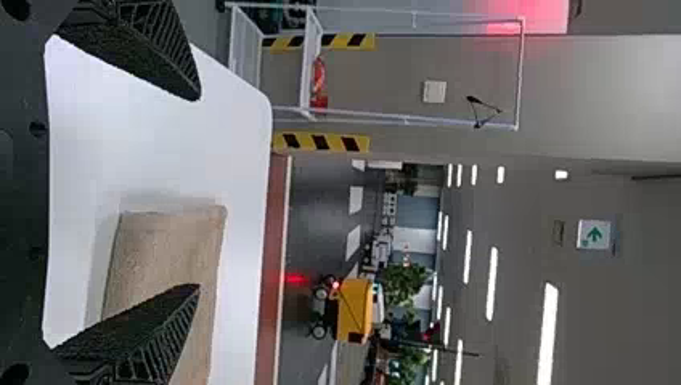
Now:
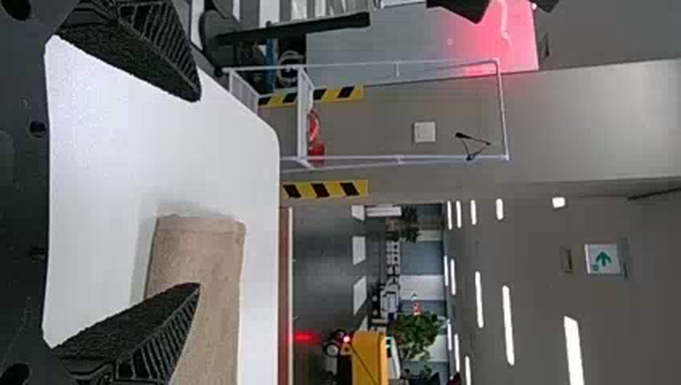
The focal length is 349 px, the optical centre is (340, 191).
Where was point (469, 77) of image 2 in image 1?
[491, 36]
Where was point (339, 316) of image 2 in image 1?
[331, 263]
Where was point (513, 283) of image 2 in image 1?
[502, 246]
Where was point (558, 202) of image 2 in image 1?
[560, 175]
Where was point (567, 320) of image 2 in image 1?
[549, 287]
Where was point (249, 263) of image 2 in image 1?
[232, 242]
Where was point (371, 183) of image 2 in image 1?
[373, 140]
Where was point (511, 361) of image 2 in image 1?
[489, 318]
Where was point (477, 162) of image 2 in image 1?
[485, 130]
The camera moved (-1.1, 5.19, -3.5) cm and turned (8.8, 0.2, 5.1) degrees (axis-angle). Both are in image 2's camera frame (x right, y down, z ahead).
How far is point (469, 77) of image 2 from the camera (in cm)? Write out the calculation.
Match in image 1: (491, 36)
Lens distortion: small
Corrected for the turn = (491, 36) rotated by (-8.8, -0.2, -5.1) degrees = (470, 85)
Parallax in y = 85 - 77 = 8 px, too small to triangulate
Depth by eye ≈ 213.9 cm
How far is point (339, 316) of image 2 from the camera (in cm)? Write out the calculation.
Match in image 1: (331, 263)
Lens distortion: small
Corrected for the turn = (331, 263) rotated by (-8.8, -0.2, -5.1) degrees = (339, 322)
Parallax in y = 322 - 316 = 6 px, too small to triangulate
Depth by eye ≈ 528.5 cm
